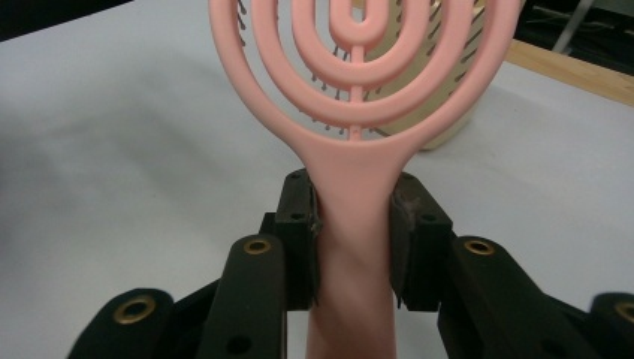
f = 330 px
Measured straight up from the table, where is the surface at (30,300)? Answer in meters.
0.000 meters.
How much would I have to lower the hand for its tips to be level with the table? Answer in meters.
0.096 meters.
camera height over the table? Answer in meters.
0.187 meters.
